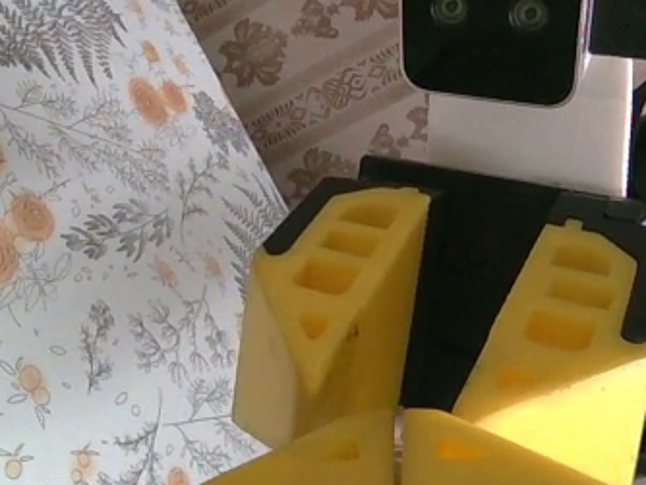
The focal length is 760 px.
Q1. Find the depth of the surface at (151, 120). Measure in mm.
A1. 550 millimetres from the camera.

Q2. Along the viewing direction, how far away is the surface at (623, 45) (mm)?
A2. The surface at (623, 45) sits about 156 millimetres away.

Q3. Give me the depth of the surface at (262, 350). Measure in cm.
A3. Around 13.0 centimetres.

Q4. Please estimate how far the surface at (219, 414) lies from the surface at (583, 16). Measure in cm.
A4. 38.0 centimetres or so.

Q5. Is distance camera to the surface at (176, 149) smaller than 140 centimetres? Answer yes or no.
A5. yes

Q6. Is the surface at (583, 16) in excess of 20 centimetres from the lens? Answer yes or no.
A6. no

